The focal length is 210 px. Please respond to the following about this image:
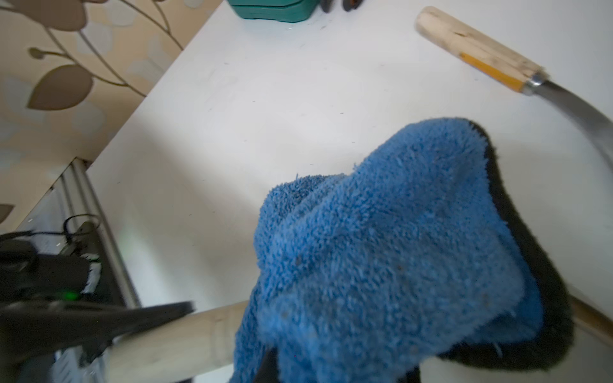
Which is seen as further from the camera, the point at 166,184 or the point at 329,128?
the point at 166,184

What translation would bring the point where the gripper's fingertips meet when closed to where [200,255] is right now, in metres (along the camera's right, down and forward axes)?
(-0.131, 0.024, 0.158)

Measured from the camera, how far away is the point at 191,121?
1.167 feet

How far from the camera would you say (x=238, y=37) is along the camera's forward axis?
394 mm

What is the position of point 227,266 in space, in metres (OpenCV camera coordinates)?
(-0.091, 0.080, 0.234)

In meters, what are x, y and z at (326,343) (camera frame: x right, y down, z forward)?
(0.005, 0.045, 0.066)

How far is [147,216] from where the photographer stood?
0.314 m

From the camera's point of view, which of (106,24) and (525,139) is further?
(106,24)

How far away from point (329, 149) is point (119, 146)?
1.439 ft

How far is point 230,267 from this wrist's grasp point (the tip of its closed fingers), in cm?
16.4

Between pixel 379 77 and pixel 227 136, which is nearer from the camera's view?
pixel 379 77

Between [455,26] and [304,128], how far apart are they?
17.9 cm

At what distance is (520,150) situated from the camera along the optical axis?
0.565 ft

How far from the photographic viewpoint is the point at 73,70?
0.422 meters

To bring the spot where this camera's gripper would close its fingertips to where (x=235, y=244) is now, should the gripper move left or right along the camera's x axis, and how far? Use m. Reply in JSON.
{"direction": "left", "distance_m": 0.086}

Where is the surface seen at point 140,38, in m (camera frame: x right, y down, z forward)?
(-0.373, -0.303, 0.468)

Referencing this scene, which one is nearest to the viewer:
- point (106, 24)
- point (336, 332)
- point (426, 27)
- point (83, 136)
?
point (336, 332)

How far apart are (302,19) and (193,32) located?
35.0 centimetres

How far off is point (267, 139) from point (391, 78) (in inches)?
6.32

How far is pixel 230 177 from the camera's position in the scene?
0.277 metres

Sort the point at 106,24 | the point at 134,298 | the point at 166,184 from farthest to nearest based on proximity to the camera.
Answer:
1. the point at 106,24
2. the point at 166,184
3. the point at 134,298

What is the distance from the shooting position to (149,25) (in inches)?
18.46

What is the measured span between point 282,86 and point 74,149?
0.512 meters

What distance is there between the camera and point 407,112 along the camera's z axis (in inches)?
8.63

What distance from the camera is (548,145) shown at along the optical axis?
0.167m

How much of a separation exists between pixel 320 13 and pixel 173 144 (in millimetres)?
303

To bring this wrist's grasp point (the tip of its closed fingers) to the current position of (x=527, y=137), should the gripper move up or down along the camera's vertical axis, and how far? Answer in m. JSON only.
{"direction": "up", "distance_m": 0.088}
